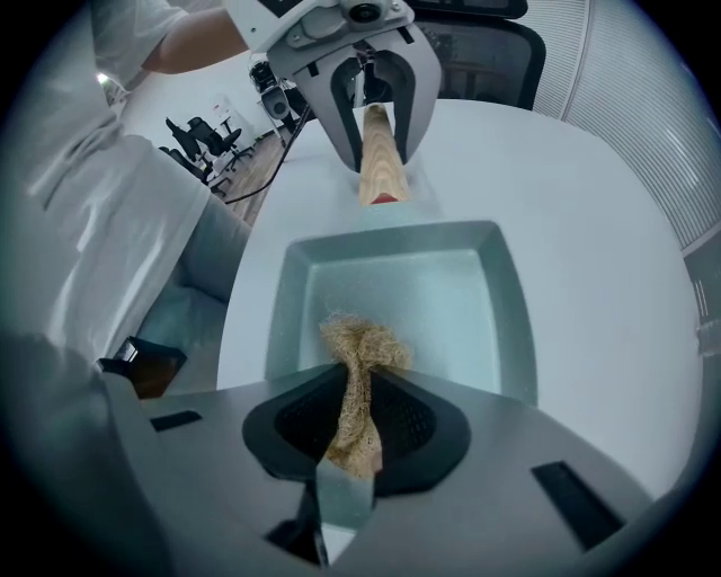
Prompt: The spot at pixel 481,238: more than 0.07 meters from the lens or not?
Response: Yes

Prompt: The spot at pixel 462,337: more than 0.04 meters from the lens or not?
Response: Yes

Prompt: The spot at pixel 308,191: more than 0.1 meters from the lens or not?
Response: Yes

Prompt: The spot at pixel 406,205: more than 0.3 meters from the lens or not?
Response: No

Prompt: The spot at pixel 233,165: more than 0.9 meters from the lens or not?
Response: Yes

